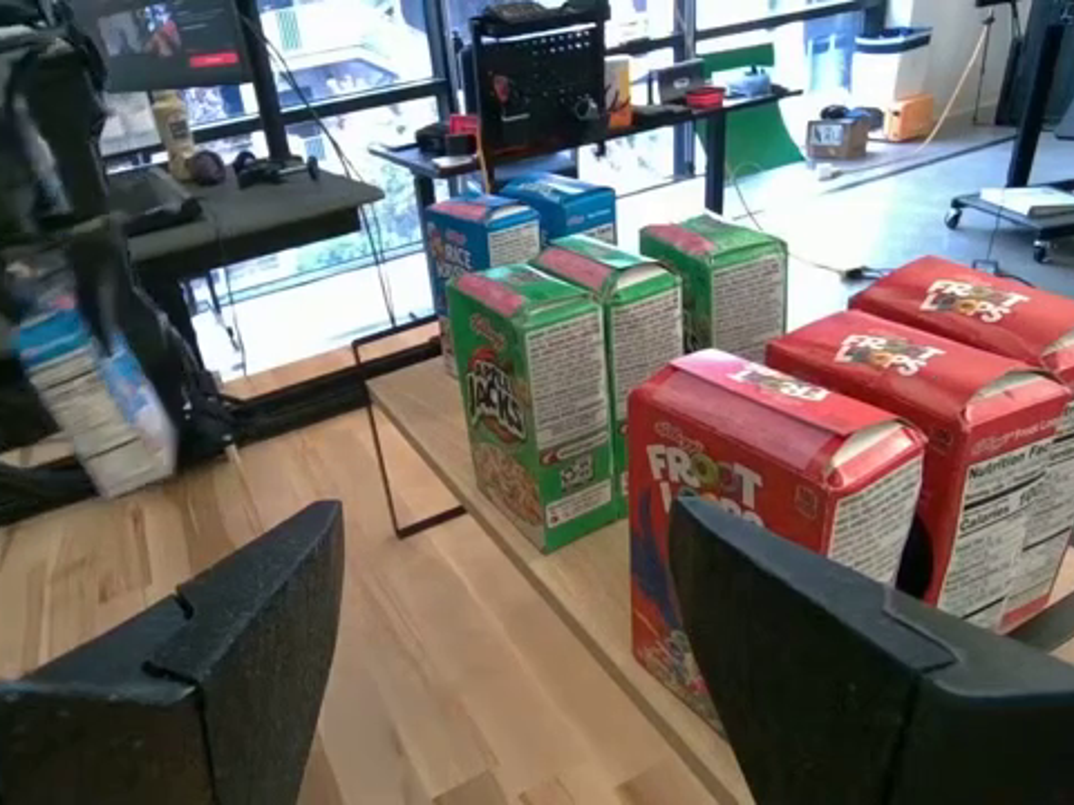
Query: Need the farther of the blue cereal box at column 484, row 231 and the red box at column 952, row 300 from the camera.
Result: blue cereal box
Query: What's the depth of the green box at column 529, row 338 in this frame? (Unit: centimetres) Roughly is fine. Leave out the unit.
Result: 30
Query: Quick question, how long is the green box at column 529, row 338? (Unit: centimetres) Roughly is fine. Leave out the unit.
Result: 14
